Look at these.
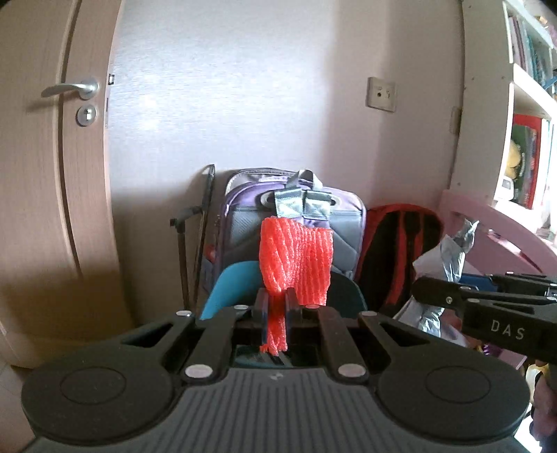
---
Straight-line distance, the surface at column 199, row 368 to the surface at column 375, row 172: 0.685 meters.
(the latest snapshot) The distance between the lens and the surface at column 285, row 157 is 0.625 meters.
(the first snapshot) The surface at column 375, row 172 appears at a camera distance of 0.649 meters.
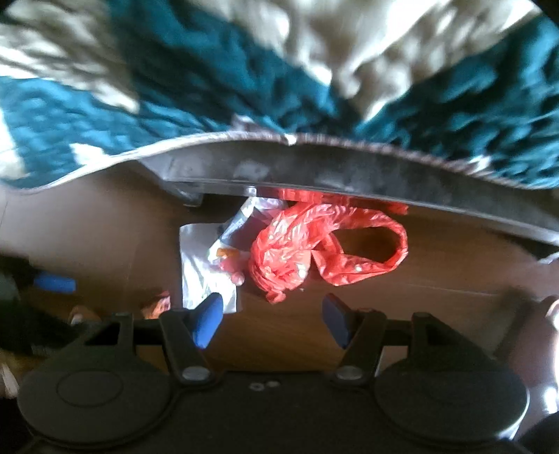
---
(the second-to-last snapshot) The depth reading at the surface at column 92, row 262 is 0.574 meters.
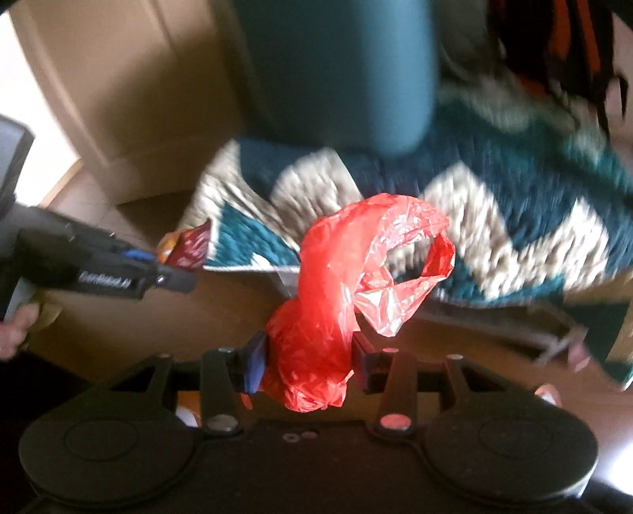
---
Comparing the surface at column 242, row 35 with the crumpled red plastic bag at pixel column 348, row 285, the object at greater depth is the surface at column 242, row 35.
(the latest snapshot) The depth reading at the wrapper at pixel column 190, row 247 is 0.207 meters.
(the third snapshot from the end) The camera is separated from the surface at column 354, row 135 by 0.610 meters.
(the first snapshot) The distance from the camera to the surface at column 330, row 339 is 0.073 meters.
